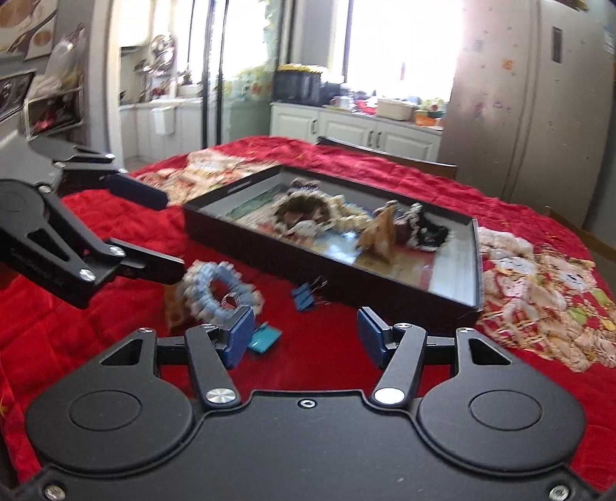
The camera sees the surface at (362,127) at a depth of 1.8 m.
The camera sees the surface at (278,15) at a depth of 1.9 m.
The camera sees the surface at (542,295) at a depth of 0.3 m.
